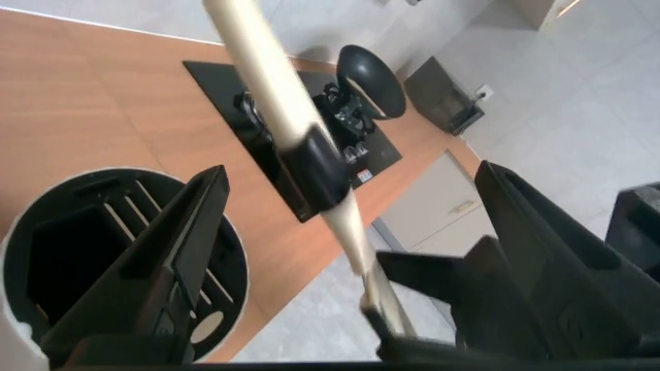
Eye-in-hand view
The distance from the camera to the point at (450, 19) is 1.61 meters.
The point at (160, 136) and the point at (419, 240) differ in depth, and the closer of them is the point at (160, 136).
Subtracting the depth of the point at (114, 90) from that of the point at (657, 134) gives 1.00 meters.
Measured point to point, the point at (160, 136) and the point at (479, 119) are 1.65 meters apart.
